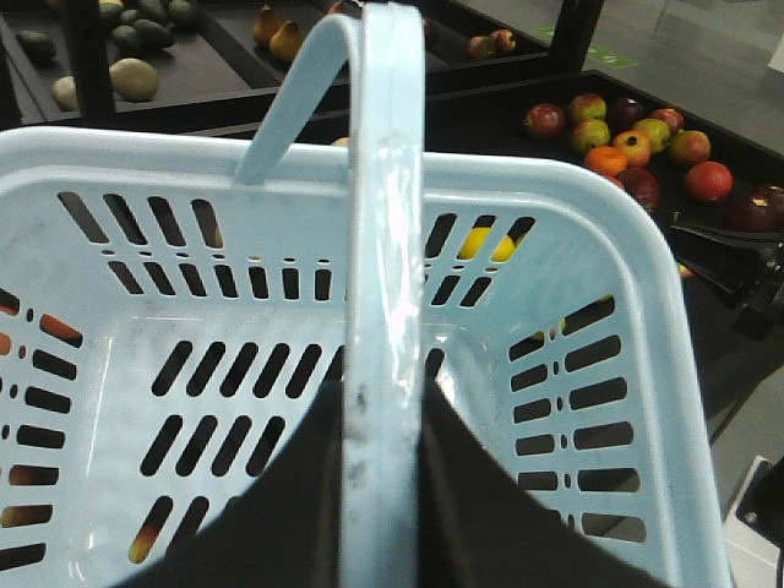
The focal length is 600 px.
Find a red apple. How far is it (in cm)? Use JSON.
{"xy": [708, 180], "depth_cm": 111.7}
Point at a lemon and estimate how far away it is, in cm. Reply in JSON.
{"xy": [469, 254], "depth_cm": 29.3}
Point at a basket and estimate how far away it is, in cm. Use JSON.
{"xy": [184, 297], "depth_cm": 33.3}
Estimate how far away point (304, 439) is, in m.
0.093
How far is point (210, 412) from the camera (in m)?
0.331
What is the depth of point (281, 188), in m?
0.235
